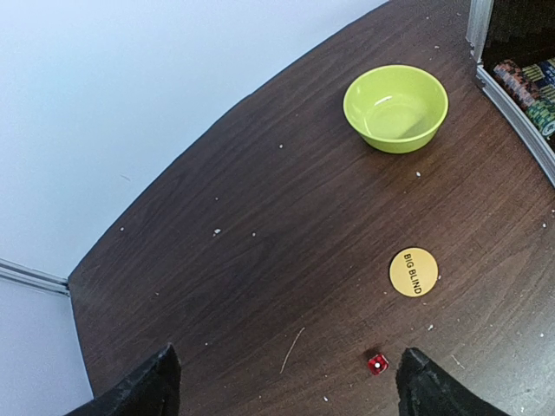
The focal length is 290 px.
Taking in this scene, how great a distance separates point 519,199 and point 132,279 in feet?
1.713

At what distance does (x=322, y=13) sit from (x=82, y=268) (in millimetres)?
636

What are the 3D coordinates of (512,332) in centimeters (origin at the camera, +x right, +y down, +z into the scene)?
(21.0, 10.7, 19.9)

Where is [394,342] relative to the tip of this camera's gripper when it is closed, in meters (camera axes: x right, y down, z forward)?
(0.101, 0.065, 0.150)

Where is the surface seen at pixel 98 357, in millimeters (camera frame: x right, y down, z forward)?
(-309, 234, 379)

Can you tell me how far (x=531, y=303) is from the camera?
0.655 ft

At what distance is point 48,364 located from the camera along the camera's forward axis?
35.7cm

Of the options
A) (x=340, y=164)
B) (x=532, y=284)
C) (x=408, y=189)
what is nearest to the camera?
(x=532, y=284)

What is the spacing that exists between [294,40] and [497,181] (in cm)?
36.4

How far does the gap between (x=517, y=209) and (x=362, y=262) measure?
177 millimetres

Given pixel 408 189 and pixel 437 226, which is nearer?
pixel 437 226

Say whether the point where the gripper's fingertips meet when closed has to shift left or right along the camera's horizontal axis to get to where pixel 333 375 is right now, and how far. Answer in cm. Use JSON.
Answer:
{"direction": "right", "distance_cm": 4.6}

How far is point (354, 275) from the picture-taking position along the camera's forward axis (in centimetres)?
28.3

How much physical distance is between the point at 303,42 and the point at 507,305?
0.464m

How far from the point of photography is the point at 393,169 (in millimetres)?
307

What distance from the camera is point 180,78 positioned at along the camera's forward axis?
376mm

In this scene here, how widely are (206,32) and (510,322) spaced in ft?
1.632

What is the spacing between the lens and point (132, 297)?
1.281ft

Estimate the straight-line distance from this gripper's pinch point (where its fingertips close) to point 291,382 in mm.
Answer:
207

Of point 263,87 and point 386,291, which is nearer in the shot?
point 386,291

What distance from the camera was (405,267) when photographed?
0.866 feet

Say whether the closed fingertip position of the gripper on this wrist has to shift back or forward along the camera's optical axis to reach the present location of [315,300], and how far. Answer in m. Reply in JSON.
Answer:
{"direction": "forward", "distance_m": 0.196}

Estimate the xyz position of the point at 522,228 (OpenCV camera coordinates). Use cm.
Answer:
(23.9, 1.2, 22.7)

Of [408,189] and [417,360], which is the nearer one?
[417,360]

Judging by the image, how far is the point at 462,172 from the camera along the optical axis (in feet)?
0.894

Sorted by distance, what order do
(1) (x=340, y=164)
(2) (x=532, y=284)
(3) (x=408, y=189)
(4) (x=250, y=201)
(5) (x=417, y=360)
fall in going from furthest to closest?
1. (4) (x=250, y=201)
2. (1) (x=340, y=164)
3. (3) (x=408, y=189)
4. (2) (x=532, y=284)
5. (5) (x=417, y=360)

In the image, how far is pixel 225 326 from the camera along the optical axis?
31.6cm
